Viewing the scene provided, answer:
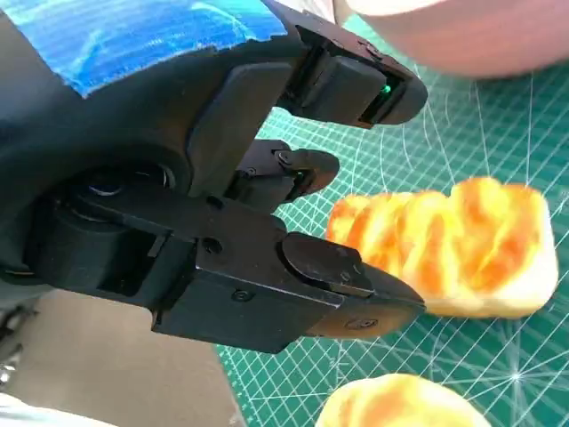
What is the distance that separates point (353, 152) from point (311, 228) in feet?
0.241

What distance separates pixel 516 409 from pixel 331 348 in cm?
9.5

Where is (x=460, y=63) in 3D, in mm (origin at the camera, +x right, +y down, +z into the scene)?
(97, -83, 189)

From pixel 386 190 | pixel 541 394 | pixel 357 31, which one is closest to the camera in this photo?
pixel 541 394

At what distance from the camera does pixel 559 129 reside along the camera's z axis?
0.188m

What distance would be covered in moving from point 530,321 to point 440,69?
14.7 centimetres

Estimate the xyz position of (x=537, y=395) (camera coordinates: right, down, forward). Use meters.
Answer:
(0.101, 0.072, 0.138)

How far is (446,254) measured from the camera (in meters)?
0.144

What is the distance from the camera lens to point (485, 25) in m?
0.156

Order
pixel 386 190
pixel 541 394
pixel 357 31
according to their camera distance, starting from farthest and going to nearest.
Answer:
pixel 357 31 > pixel 386 190 > pixel 541 394

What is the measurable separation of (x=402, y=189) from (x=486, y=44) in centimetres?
9.7

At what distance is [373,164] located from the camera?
268 mm

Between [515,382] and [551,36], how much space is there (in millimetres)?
155

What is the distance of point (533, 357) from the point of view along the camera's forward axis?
0.145m

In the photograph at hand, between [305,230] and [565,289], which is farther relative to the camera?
[305,230]

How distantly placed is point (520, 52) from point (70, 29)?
7.83 inches

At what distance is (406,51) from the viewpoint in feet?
0.644

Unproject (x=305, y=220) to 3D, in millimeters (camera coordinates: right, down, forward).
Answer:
(18, 4, 284)

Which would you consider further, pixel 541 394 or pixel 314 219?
pixel 314 219

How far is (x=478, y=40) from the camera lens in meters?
0.165

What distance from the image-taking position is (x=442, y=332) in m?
0.173

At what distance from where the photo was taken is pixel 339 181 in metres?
0.282

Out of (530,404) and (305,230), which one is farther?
(305,230)
